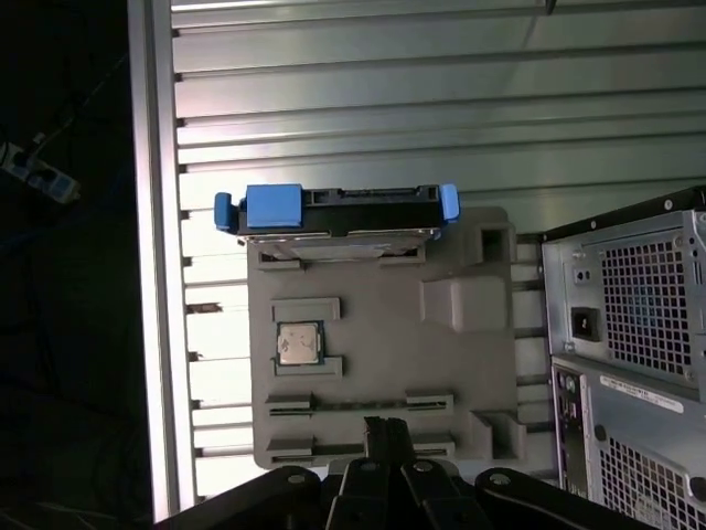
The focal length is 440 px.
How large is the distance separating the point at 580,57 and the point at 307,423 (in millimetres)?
392

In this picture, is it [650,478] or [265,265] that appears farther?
[265,265]

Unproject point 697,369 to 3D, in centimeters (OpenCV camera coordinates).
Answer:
(16.4, 4.7, 20.5)

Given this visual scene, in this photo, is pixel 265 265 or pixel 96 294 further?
pixel 96 294

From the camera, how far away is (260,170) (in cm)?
37.1

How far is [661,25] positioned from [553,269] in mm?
240

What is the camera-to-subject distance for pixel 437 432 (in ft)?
1.17

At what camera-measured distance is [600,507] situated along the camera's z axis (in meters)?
0.09

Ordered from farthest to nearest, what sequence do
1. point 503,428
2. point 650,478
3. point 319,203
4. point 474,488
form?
point 503,428 > point 650,478 > point 319,203 > point 474,488

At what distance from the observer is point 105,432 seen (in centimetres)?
115.3

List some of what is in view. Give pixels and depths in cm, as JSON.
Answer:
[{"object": "disk", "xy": [337, 221], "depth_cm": 21.4}, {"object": "ribbed tabletop", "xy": [441, 110], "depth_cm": 37.5}, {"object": "open computer case", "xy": [629, 320], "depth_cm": 27.6}, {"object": "processor chip", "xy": [298, 343], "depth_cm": 34.9}, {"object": "grey holder", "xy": [375, 309], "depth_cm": 36.0}]

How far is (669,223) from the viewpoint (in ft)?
0.74

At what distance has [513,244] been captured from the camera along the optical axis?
326 mm

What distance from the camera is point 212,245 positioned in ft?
1.21

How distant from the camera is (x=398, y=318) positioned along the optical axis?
0.36 meters

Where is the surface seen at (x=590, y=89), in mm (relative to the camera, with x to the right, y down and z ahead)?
(208, -158, 377)

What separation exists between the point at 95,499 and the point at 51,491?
120 mm

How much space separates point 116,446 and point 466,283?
124.8cm
